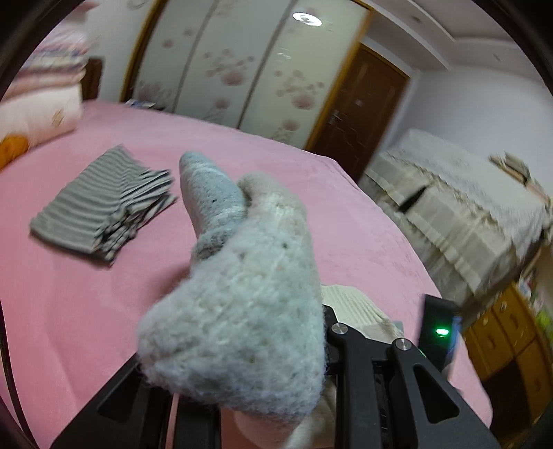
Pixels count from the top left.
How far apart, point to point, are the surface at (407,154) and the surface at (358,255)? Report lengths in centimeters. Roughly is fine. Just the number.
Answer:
159
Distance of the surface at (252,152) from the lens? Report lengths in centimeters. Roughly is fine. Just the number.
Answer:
95
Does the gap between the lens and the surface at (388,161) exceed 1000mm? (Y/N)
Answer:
Y
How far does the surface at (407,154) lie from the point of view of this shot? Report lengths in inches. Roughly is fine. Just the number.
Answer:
60
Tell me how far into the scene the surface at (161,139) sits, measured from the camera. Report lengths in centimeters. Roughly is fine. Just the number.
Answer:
73
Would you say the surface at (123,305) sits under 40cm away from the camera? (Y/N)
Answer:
Y
